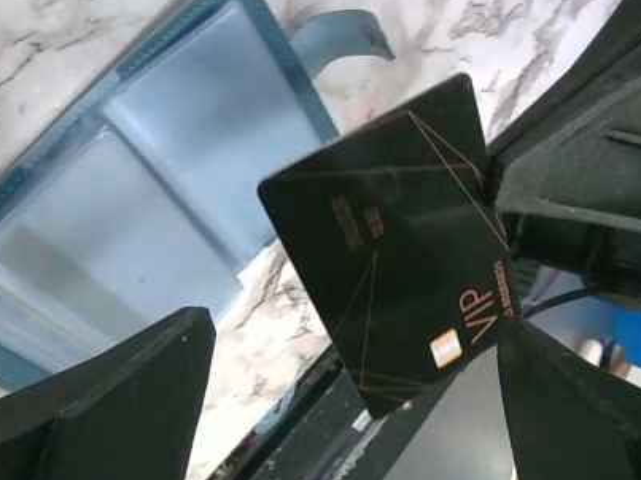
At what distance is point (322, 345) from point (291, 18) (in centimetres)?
17.4

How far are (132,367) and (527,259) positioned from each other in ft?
1.41

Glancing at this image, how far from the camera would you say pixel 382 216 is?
0.14 meters

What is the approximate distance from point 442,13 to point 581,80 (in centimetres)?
21.0

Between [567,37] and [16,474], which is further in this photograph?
[567,37]

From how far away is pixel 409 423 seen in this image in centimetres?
45.4

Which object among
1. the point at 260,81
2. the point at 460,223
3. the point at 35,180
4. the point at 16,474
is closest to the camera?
the point at 16,474

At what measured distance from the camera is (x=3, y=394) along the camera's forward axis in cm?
21.6

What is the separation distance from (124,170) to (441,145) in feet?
0.38

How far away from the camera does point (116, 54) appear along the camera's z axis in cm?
21.3

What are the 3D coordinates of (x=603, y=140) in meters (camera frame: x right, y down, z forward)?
(0.073, -0.026, 0.154)

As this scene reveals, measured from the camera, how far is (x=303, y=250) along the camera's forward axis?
0.464ft

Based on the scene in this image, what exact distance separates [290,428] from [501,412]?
1.068ft

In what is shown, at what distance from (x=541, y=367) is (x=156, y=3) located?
179 mm

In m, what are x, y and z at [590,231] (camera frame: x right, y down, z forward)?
(0.201, -0.007, 0.446)

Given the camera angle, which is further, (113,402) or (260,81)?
(260,81)

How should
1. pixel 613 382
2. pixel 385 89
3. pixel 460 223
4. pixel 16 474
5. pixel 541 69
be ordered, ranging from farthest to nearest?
pixel 541 69, pixel 385 89, pixel 460 223, pixel 613 382, pixel 16 474

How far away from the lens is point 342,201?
0.452 feet

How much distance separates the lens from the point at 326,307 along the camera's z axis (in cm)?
15.2

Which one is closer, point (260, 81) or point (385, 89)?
point (260, 81)

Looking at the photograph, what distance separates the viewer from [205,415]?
11.57 inches

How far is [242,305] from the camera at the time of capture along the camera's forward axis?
0.29 m

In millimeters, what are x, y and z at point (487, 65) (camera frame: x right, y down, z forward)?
(109, -114, 400)
